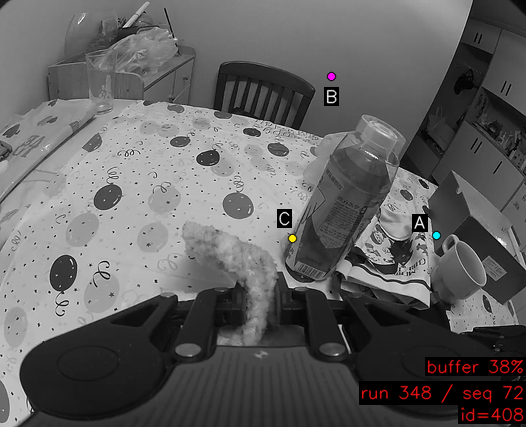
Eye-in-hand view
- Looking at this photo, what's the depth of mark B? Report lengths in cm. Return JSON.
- {"answer_cm": 101.0}
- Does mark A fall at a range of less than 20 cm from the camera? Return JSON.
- {"answer": false}
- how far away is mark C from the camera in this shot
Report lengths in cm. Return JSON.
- {"answer_cm": 26.9}
